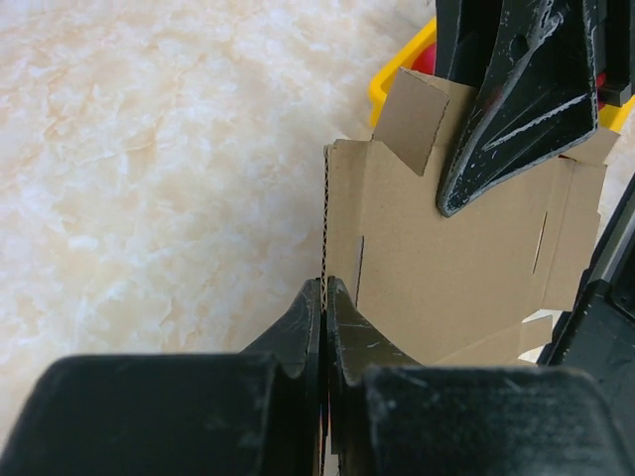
Please tell me the depth of the paper box at (446,258) as seen from the camera. Answer in a sentence.

The camera is 8.2 inches from the paper box at (446,258).

Please tell me the depth of the surface at (203,289) as seen from the camera. Answer in a sentence.

The camera is 14.3 inches from the surface at (203,289).

Please tell me the depth of the surface at (139,331) as seen from the camera. Answer in a sentence.

The camera is 13.4 inches from the surface at (139,331).

Please tell me the depth of the surface at (456,276) as seen from the camera. Answer in a sentence.

The camera is 8.6 inches from the surface at (456,276).

Please tell me the depth of the surface at (177,112) as seen from the camera. Answer in a sentence.

The camera is 16.6 inches from the surface at (177,112).

Please tell me the depth of the surface at (206,133) as seen from the camera. Answer in a sentence.

The camera is 16.5 inches from the surface at (206,133).

depth from camera for the surface at (527,333)
Answer in a sentence.

That's 11.8 inches.

